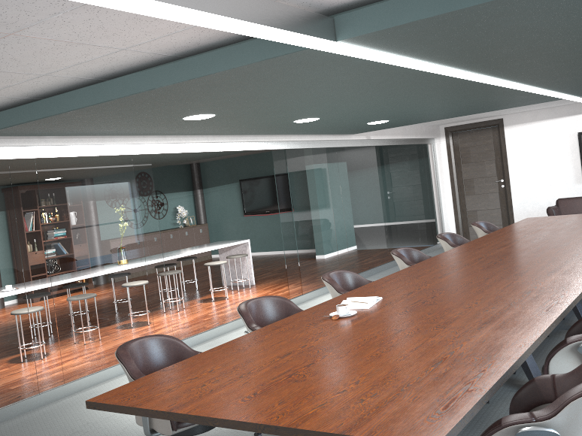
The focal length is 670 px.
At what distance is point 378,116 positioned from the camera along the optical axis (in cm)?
705

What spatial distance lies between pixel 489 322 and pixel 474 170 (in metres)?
9.44

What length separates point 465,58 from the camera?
391 centimetres

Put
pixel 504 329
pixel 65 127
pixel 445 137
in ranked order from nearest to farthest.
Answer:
pixel 504 329, pixel 65 127, pixel 445 137

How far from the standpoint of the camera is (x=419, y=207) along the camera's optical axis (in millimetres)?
11412

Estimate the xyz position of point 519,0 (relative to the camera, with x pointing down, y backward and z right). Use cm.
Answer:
(-85, -266, 89)

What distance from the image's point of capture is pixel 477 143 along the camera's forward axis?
11975mm

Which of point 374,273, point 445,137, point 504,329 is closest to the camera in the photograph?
point 504,329

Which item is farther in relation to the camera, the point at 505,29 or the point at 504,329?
the point at 505,29

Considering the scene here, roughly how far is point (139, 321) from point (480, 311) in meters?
3.47

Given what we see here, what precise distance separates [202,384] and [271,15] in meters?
1.44

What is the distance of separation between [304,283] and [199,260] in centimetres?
696

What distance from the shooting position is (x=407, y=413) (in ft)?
6.56

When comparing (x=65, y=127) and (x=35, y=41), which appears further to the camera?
(x=65, y=127)

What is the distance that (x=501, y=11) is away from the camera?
2814 mm

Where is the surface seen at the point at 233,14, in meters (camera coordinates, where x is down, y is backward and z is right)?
(-0.72, -2.35, -0.20)

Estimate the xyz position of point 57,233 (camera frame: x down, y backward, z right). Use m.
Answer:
(0.12, -5.21, -1.85)

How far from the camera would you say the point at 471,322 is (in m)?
3.06

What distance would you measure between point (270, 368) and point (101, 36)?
5.39ft

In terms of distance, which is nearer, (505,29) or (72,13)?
(72,13)

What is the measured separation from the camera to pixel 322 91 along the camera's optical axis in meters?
4.53

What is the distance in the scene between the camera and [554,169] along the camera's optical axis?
11300 millimetres

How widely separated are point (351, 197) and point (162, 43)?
250 inches
